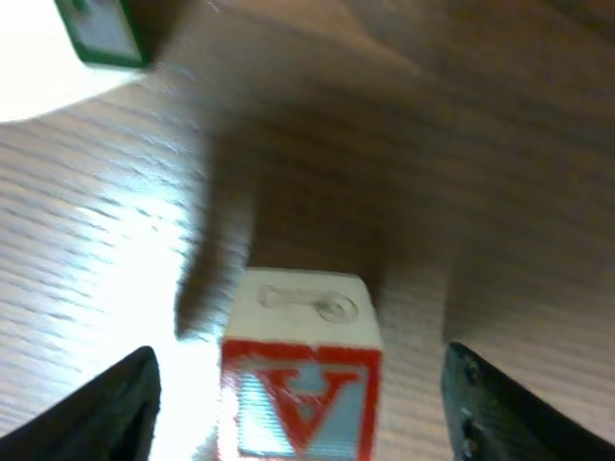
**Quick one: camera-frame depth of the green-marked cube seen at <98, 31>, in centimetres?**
7 centimetres

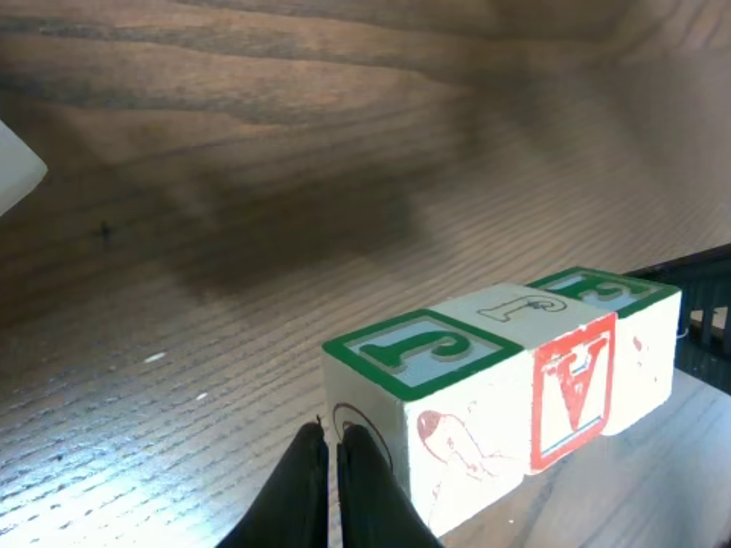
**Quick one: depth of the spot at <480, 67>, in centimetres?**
22 centimetres

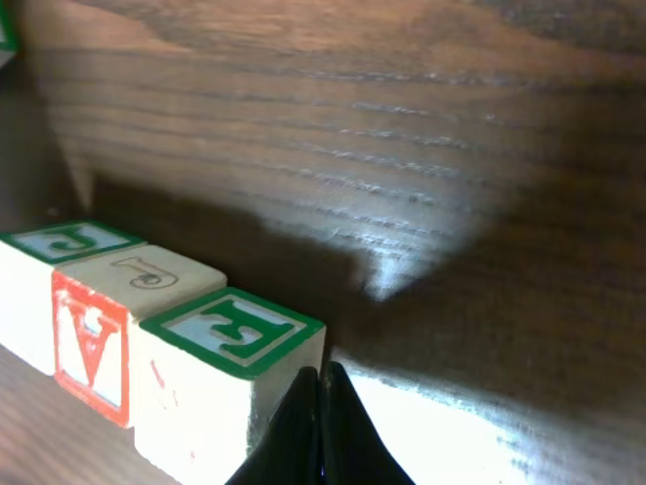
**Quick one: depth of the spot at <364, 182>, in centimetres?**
9 centimetres

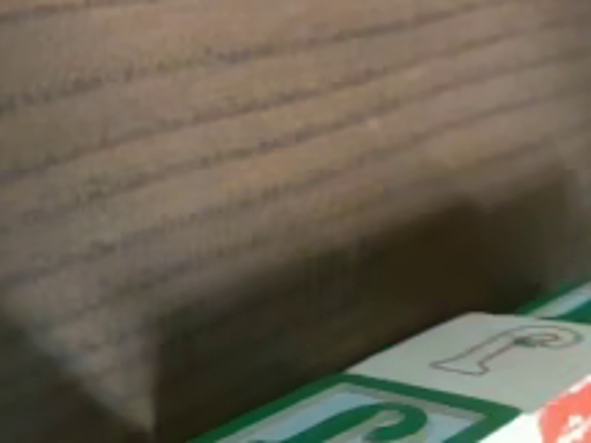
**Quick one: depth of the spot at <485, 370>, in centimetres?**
11 centimetres

